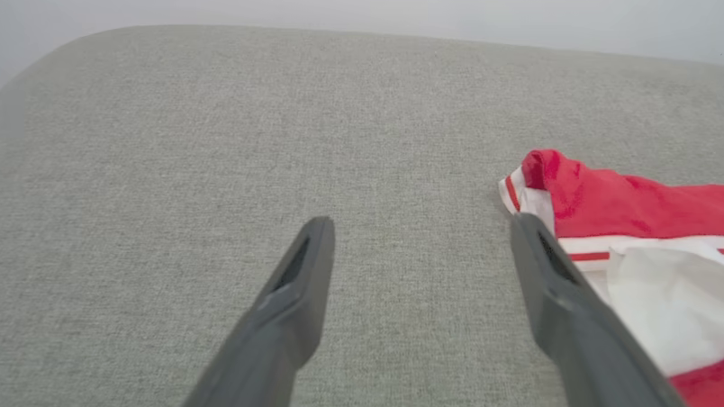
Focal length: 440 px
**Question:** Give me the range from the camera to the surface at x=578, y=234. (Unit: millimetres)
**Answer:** 204

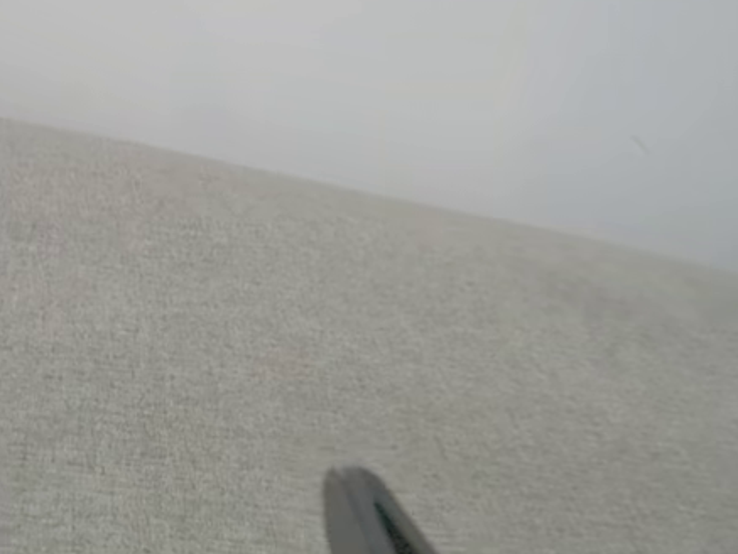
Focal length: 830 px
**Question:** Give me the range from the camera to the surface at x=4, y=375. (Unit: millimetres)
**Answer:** 233

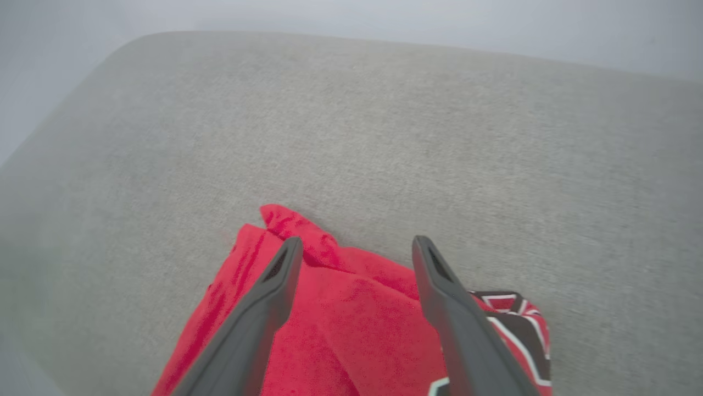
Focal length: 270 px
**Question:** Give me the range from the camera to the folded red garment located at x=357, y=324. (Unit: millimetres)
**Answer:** 152

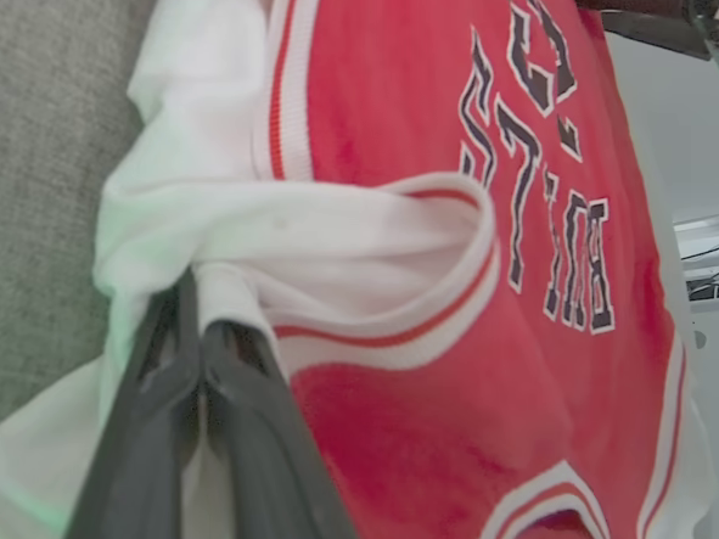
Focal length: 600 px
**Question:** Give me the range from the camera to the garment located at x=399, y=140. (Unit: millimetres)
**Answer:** 145

